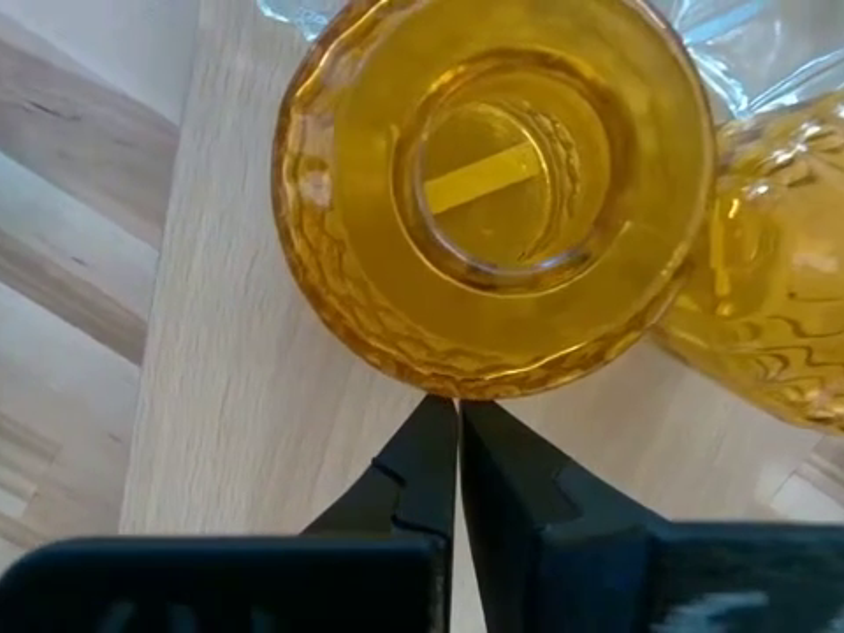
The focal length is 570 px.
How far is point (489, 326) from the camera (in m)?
0.079
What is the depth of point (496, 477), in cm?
7.4
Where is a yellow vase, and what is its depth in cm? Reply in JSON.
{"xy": [809, 315], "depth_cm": 8.2}
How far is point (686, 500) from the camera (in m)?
0.182
